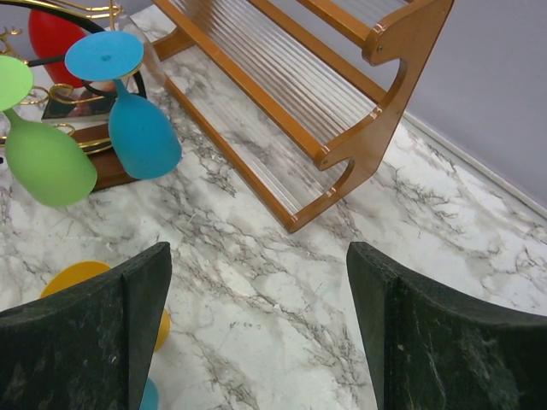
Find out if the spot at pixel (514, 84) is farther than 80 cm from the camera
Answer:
No.
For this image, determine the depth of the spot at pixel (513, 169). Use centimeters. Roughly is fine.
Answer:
~55 cm.
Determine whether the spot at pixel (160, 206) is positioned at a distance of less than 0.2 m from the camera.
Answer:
No.
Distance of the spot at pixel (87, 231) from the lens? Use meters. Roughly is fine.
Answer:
~0.53 m.
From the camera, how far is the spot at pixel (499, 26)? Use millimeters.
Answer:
~442 mm.
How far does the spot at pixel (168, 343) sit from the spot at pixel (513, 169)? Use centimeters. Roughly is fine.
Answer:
~60 cm.
